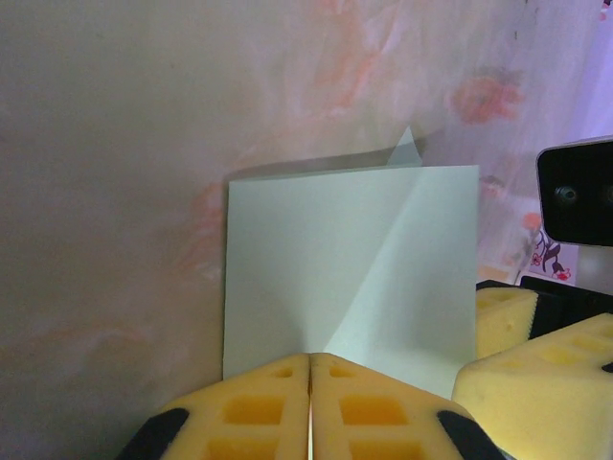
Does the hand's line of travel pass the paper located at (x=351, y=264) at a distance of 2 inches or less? yes
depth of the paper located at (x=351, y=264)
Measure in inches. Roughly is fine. approx. 4 inches
